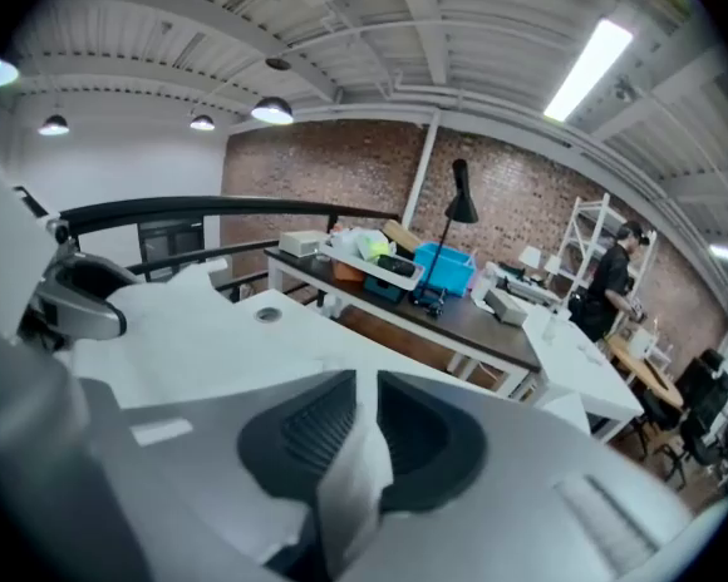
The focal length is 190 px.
[request] Which of the spot at <367, 326> and the spot at <434, 202> is at the greater distance from the camera?
[reply] the spot at <434, 202>
[request] Which is closer to the camera if you compare the spot at <398, 216> and the spot at <360, 255>?
[reply] the spot at <360, 255>
[request] Tell me how much more distant the spot at <245, 173> is than the spot at <384, 312>.
[reply] 3.24 m
[request] Is the camera more than 4 m away from the spot at <505, 190>? Yes or no?
[reply] no
